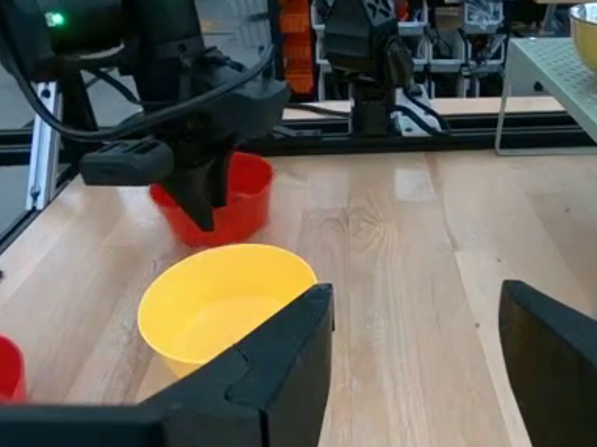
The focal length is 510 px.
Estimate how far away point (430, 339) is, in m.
0.366
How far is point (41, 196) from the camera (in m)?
0.541
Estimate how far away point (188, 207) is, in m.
0.399
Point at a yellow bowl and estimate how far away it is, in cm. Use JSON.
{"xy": [216, 296], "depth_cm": 39.3}
